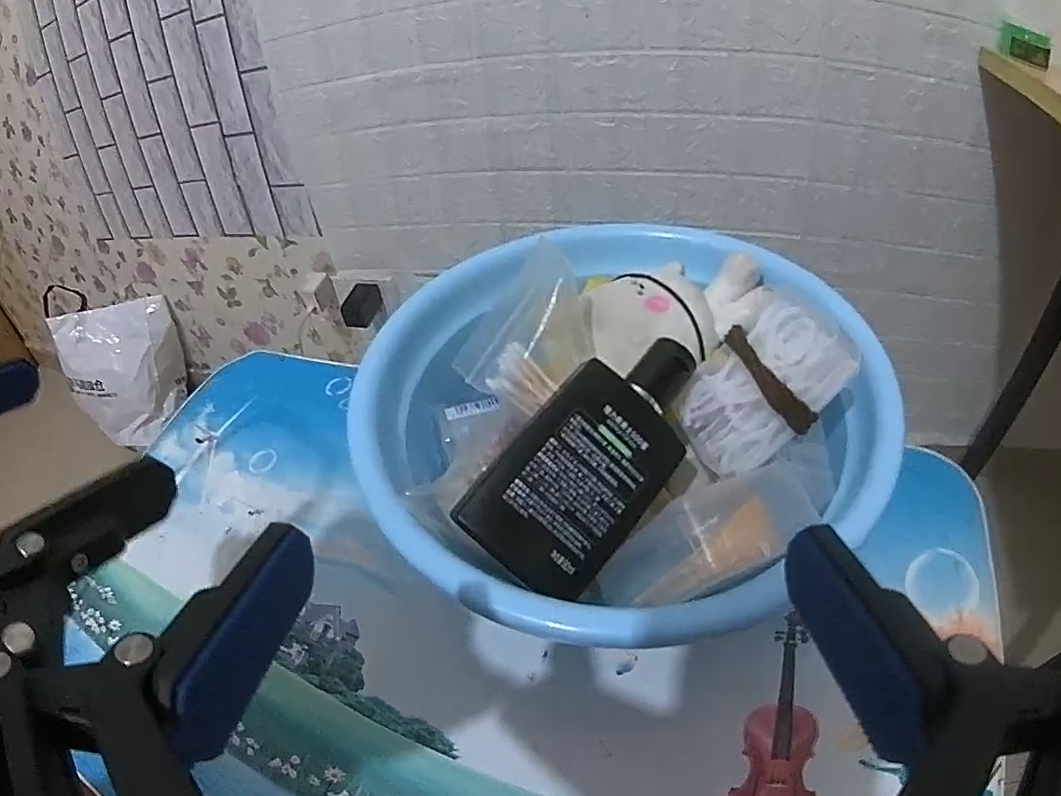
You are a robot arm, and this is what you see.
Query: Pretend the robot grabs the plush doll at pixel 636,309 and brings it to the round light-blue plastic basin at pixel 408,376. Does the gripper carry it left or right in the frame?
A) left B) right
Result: A)
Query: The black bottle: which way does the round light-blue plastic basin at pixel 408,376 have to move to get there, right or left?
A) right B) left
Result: A)
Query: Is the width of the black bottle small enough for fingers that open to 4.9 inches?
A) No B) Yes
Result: B)
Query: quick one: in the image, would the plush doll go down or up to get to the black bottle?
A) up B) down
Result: B)
